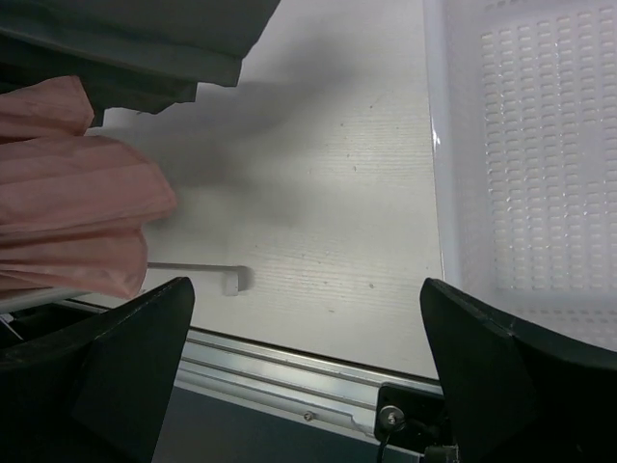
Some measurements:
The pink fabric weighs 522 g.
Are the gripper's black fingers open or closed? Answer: open
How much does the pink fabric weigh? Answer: 522 g
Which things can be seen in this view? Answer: Pink fabric, dark fabric, a white plastic basket, a thin metal bar, a pale tabletop, a metal rail and black gripper fingers.
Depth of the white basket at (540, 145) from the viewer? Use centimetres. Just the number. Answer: 35.2
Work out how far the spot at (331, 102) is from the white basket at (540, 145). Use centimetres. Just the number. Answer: 21.5
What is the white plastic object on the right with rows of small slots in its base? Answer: a basket
